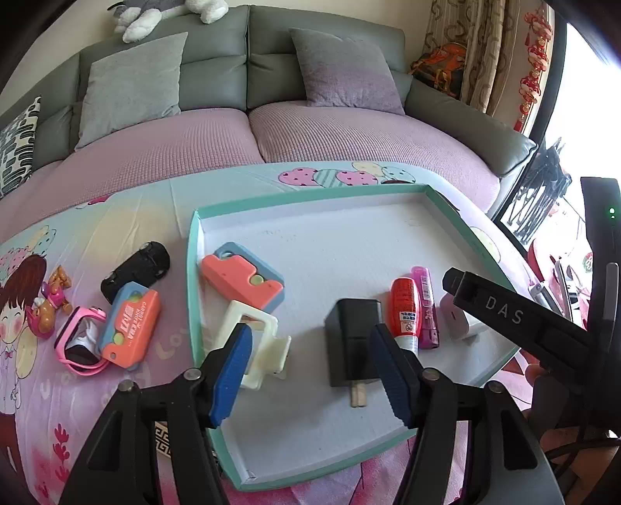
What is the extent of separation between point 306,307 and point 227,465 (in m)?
0.130

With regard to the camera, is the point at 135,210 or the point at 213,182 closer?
the point at 135,210

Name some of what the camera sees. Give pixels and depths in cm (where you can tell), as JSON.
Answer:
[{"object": "black toy car", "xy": [136, 268], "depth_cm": 16.9}, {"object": "black charger", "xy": [351, 342], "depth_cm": 13.1}, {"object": "red tube", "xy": [404, 311], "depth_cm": 17.0}, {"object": "cream bracket", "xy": [252, 342]}, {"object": "orange-and-blue toy", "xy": [241, 280], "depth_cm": 17.3}, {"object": "pink watch", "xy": [80, 342]}]

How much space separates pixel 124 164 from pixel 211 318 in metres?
0.420

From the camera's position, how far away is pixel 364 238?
0.795 ft

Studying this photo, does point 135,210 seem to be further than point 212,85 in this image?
No

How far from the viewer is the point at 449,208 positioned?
0.258m

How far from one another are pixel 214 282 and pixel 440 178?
444 millimetres

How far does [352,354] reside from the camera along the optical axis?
12.7cm

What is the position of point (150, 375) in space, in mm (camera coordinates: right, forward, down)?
(-121, 138, 82)

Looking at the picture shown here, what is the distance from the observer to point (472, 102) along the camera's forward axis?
76.7 cm

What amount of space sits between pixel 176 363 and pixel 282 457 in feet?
0.332

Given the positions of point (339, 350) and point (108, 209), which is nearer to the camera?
point (339, 350)

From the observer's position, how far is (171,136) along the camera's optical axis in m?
0.423

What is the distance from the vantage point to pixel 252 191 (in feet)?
0.929

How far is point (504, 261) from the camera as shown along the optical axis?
0.807 feet

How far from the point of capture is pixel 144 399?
6.1cm

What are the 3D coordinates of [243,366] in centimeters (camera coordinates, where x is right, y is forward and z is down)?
(-3.0, 10.1, 4.5)
